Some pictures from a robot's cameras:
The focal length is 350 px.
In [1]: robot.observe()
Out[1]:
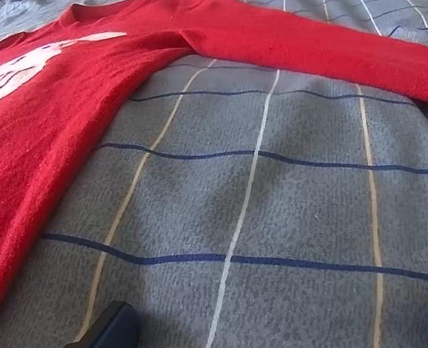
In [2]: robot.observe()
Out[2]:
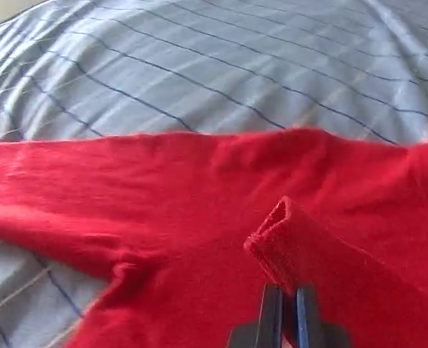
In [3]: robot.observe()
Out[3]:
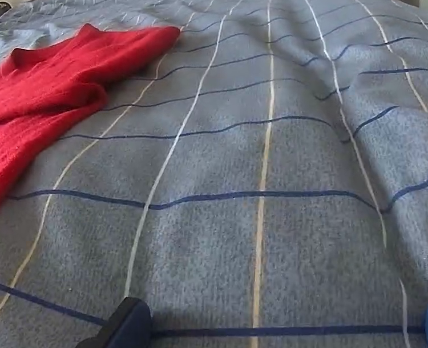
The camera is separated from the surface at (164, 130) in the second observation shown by 29.0 cm.
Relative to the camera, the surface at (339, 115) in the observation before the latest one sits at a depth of 29.4 cm.
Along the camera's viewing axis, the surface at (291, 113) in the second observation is 29.9 cm out.
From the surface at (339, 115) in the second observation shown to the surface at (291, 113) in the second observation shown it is 4.2 cm.
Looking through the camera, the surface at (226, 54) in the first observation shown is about 25.0 cm away.
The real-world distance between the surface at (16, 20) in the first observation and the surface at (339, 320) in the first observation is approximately 95.9 cm.
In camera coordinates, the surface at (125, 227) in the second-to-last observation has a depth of 21.5 cm.
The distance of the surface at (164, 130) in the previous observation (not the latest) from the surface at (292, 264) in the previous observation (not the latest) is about 18.4 cm.
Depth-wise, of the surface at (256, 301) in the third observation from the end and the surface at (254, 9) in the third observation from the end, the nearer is the surface at (256, 301) in the third observation from the end.
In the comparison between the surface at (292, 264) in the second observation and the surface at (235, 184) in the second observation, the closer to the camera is the surface at (292, 264) in the second observation.
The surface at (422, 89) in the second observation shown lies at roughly 32.0 cm from the camera.
